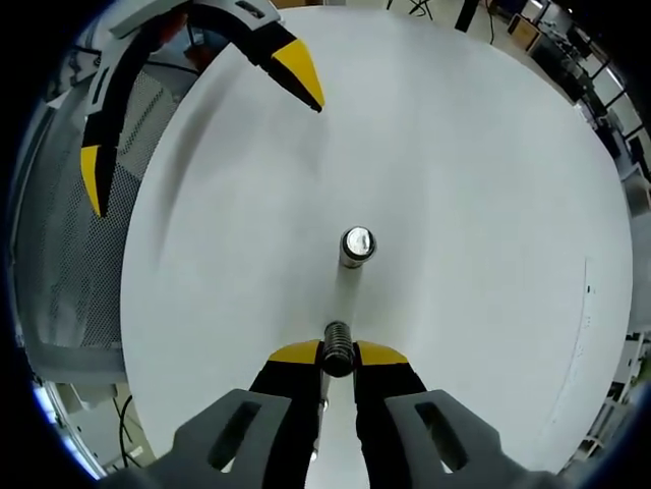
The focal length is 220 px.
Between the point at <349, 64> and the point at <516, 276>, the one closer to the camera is the point at <516, 276>.
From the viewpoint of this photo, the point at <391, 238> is 144 mm away.
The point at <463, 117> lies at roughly 159 mm from the camera.
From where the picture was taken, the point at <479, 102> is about 164 mm away.
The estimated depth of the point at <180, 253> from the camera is 146 mm.
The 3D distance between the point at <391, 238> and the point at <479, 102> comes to 211 mm.
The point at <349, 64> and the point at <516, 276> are 269 mm apart.
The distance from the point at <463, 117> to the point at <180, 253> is 293 mm.
